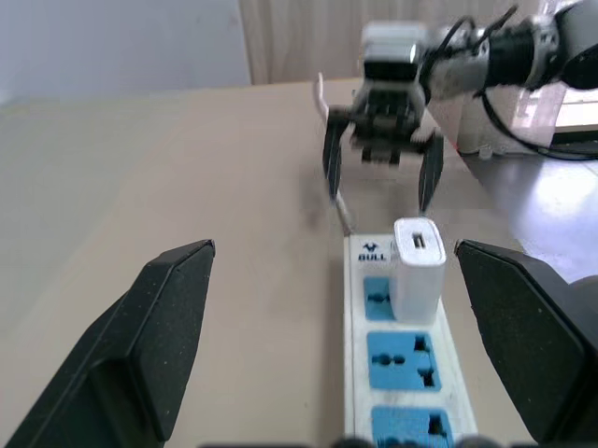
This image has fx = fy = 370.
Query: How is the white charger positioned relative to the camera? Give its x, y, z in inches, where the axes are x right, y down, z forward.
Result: (2.5, 0.6, 7.6)
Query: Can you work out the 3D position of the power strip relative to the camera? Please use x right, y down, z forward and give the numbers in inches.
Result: (2.1, 3.3, 7.2)
